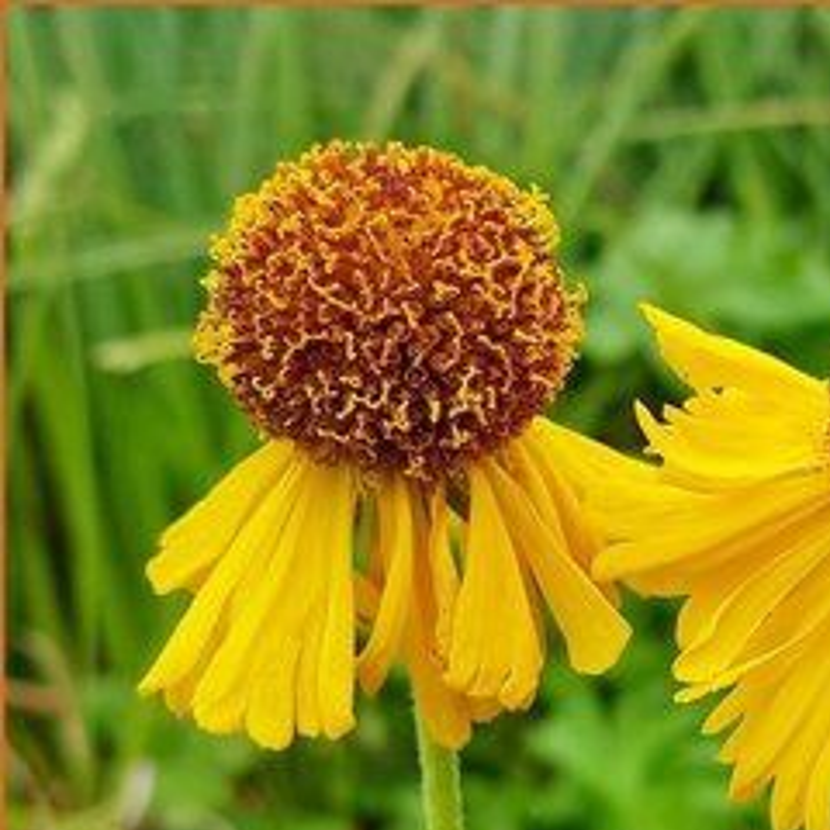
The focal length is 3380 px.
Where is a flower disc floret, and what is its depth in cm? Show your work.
Position in the image: (389, 309)
Edge pixels: (205, 285), (579, 333)
Size in pixels = √((579 − 205)² + (333 − 285)²) = 377 px
True size ≈ 2.1 cm
Distance from the camera = focal length × true size ÷ size in pixels = 3380 × 2.1 ÷ 377 = 18.8 cm
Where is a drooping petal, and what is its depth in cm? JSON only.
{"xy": [814, 693], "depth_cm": 18.7}
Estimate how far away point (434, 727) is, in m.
0.188
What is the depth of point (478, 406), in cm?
18.9
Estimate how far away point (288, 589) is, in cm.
19.0
